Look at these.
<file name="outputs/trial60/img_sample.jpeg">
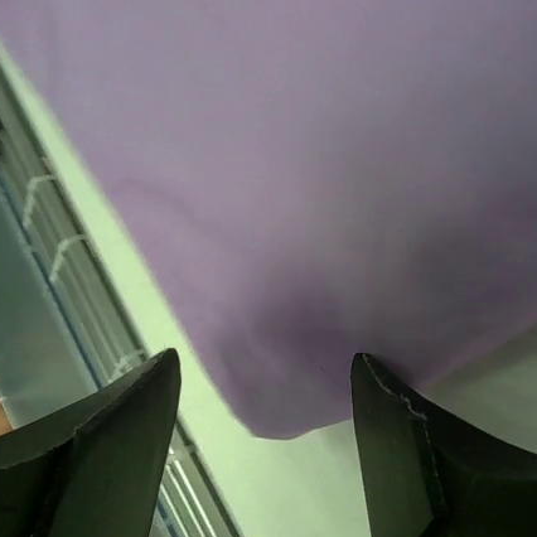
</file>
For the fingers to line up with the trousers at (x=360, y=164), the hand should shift 2.7 cm to the right.
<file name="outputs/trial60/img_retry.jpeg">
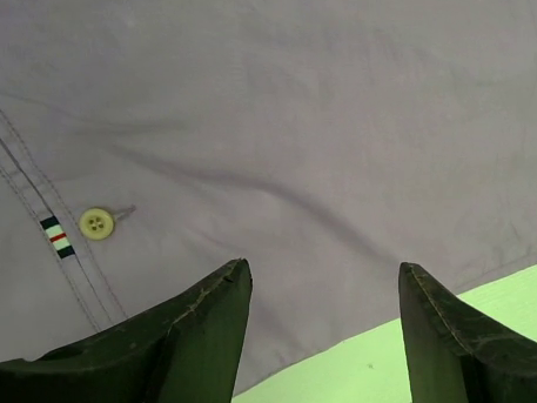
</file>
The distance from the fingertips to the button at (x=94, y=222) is 13.7 cm.
